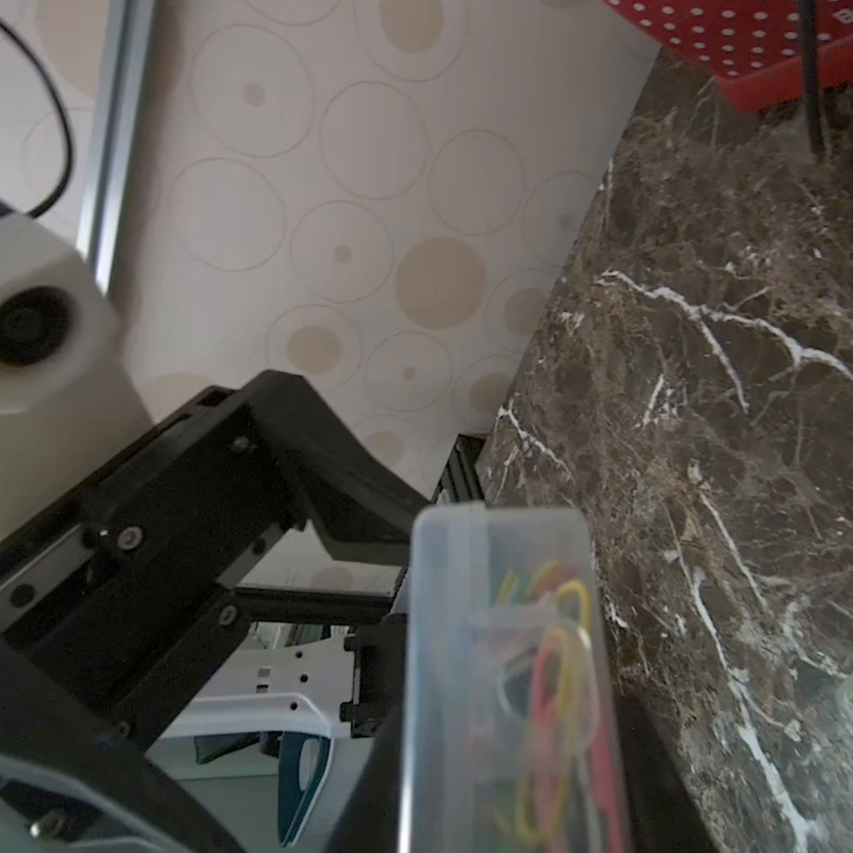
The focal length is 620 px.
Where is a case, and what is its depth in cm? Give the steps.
Location: (513, 800)
Endpoints: (404, 720), (613, 720)
Apparent span = 613 − 404 = 209 px
True span ≈ 2.3 cm
Depth = focal length × true span / apparent span = 620 × 2.3 / 209 = 6.8 cm
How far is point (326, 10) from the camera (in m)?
0.541
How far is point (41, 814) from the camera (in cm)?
15.2
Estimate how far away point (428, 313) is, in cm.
71.0
